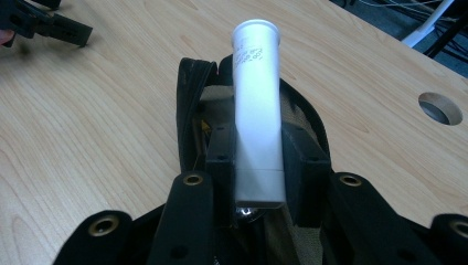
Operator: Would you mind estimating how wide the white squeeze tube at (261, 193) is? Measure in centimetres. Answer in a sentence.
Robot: Edge to edge, the white squeeze tube at (261, 193) spans 1.9cm.
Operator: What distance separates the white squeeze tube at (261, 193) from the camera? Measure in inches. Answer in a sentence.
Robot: The camera is separated from the white squeeze tube at (261, 193) by 3.5in.
